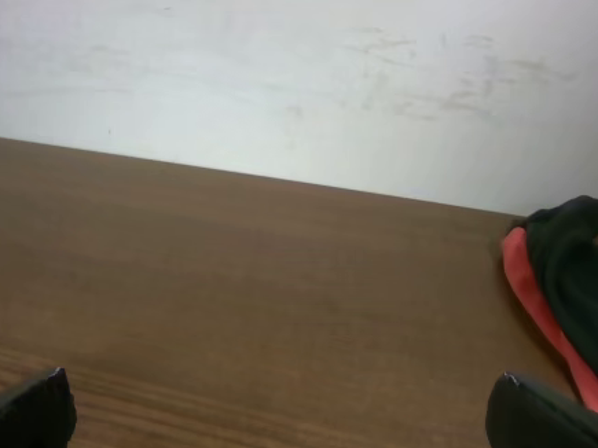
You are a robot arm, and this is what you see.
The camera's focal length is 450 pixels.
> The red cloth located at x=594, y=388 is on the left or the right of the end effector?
right
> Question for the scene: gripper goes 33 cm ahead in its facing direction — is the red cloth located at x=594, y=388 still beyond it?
no
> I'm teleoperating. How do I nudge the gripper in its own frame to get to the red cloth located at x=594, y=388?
23.0 cm to the right, 17.0 cm down, 17.8 cm forward
